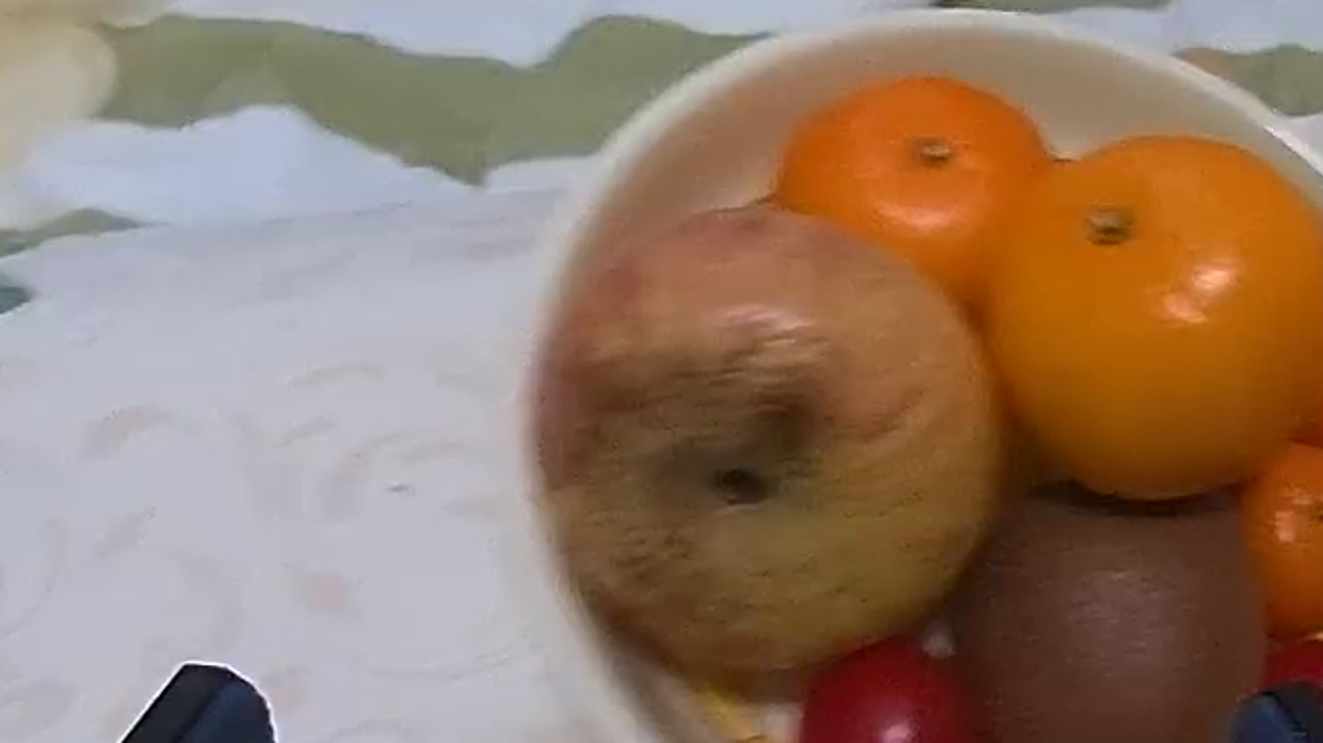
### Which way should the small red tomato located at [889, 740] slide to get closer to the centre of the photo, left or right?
Left

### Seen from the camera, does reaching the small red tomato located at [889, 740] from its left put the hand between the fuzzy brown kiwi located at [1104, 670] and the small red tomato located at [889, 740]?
No

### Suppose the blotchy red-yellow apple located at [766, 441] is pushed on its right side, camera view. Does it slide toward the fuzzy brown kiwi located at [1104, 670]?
No

